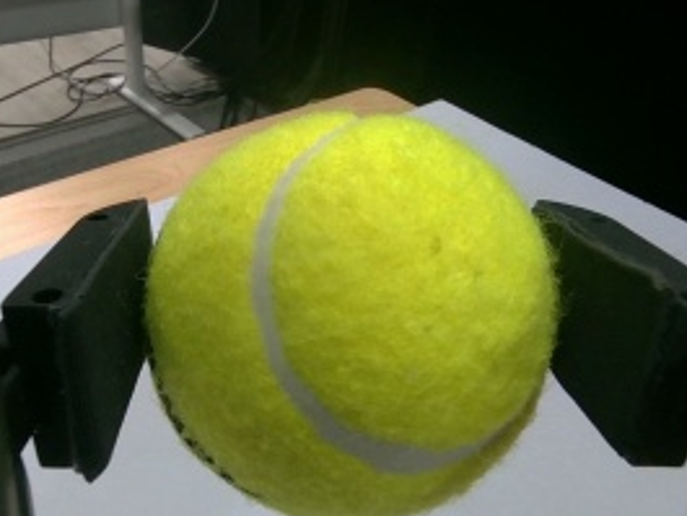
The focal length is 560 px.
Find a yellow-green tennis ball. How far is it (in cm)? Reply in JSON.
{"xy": [351, 281], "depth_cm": 6.1}
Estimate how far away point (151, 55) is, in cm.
229.8
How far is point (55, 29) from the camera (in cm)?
167.8
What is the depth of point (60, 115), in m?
1.887
